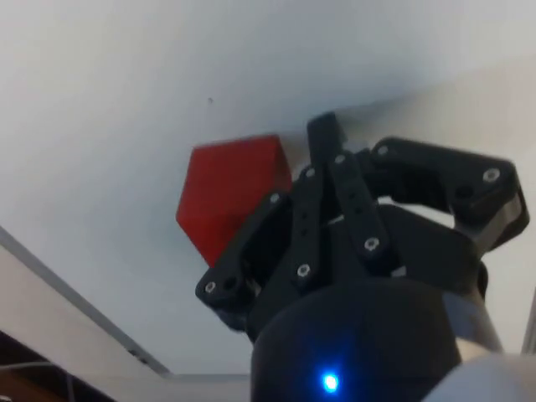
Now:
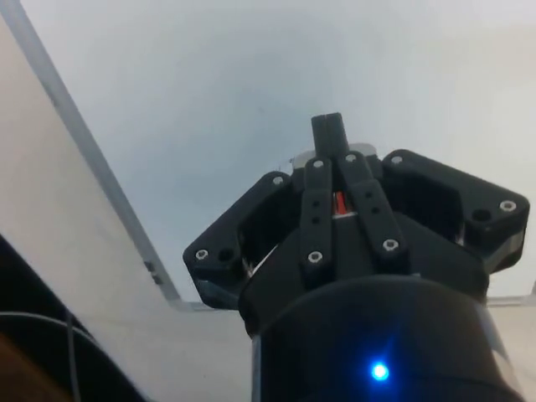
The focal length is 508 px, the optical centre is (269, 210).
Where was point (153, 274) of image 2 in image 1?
[138, 357]
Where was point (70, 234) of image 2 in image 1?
[53, 327]
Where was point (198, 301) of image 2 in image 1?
[186, 373]
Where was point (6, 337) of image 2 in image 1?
[28, 382]
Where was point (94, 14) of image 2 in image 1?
[13, 182]
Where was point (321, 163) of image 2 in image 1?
moved
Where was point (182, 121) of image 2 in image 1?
[127, 254]
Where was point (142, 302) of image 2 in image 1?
[137, 371]
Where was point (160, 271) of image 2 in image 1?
[143, 355]
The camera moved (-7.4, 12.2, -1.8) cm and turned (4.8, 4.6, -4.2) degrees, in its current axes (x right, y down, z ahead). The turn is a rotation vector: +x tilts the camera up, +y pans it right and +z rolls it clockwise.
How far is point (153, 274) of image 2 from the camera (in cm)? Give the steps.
Same point in image 1: (138, 357)
Lens distortion: small
Without the rotation = (138, 357) rotated by (-4.8, -4.6, 4.2) degrees = (76, 397)
Shift in y = 397 - 274 = 123 px
Pixels from centre = 397 - 210 = 187 px
Depth = (focal length * move down - pixels from centre * move ahead) / shift = (508 * 12.2 - 187 * (-1.8)) / 123 = (6197.6 - (-336.6)) / 123 = 6534.2 / 123 = 53.1 cm
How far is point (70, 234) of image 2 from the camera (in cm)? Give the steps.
Same point in image 1: (53, 327)
Lens distortion: small
Without the rotation = (53, 327) rotated by (-4.8, -4.6, 4.2) degrees = (-13, 360)
Shift in y = 360 - 234 = 126 px
Pixels from centre = 360 - 210 = 150 px
Depth = (focal length * move down - pixels from centre * move ahead) / shift = (508 * 12.2 - 150 * (-1.8)) / 126 = (6197.6 - (-270)) / 126 = 6467.6 / 126 = 51.3 cm
